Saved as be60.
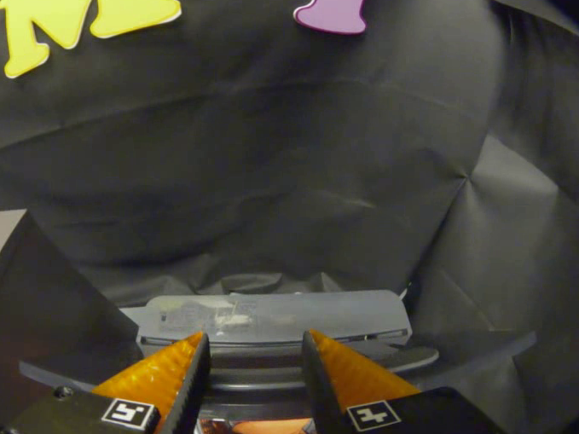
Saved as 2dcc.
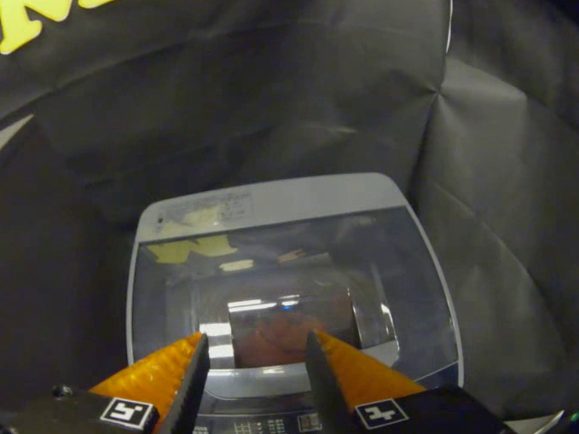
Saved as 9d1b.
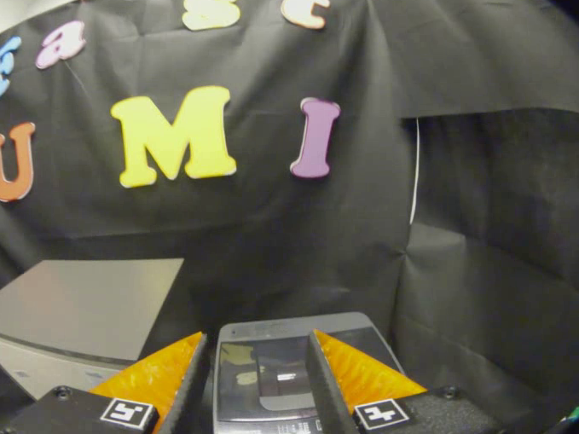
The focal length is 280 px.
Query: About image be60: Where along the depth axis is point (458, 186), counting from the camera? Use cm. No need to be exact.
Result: 53
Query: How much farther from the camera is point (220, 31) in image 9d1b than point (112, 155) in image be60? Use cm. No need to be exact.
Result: 15
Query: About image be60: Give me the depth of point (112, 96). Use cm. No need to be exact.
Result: 37
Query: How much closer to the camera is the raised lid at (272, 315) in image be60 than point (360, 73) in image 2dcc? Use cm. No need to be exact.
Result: 22
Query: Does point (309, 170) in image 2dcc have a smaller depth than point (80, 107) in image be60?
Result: No
